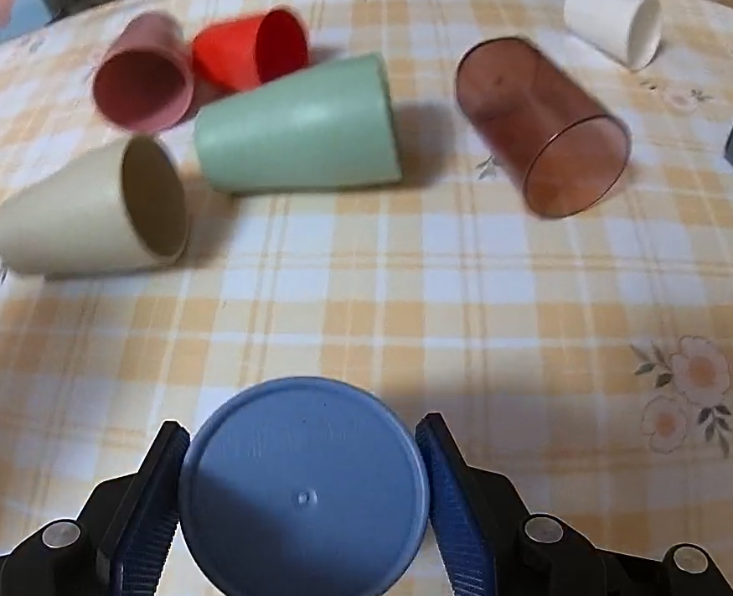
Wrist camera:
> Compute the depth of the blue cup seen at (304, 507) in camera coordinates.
9.5 cm.
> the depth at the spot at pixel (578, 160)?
26.0 cm.
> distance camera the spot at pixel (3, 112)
40.1 cm.
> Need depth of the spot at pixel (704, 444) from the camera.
20.6 cm.
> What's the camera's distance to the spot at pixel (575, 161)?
26.1 cm.
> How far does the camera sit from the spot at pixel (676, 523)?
18.9 cm.
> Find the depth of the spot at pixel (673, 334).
23.6 cm.
